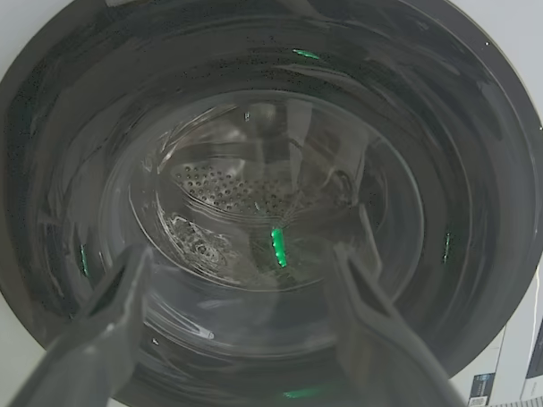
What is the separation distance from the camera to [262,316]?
0.507 meters

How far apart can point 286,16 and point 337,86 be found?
0.066 m

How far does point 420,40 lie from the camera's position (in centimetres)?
30.8

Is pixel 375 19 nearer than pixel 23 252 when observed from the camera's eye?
Yes

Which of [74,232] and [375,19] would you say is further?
[74,232]

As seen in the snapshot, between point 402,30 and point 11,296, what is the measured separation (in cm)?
41.4

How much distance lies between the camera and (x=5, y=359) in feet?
1.734

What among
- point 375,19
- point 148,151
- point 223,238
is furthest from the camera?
point 223,238

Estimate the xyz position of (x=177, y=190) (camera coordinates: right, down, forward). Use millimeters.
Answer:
(-95, -13, 439)

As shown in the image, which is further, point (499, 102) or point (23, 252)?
point (23, 252)

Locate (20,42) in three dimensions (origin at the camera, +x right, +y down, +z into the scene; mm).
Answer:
(-191, -123, 328)

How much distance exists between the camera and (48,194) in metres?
0.369

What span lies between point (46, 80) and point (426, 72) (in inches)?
10.69

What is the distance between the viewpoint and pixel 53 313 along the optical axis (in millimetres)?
424

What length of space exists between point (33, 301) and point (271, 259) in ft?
0.815

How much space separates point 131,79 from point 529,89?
0.303 meters

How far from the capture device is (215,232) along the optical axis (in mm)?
472

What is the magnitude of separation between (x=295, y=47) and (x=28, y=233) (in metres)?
0.280

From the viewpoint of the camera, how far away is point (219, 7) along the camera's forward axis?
29.5cm

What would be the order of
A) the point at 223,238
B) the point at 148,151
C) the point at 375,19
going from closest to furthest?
the point at 375,19 < the point at 148,151 < the point at 223,238

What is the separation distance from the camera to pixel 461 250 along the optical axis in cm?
39.4

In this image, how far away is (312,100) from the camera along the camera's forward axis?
353mm

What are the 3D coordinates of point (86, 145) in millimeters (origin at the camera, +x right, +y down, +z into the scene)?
(-150, -47, 350)
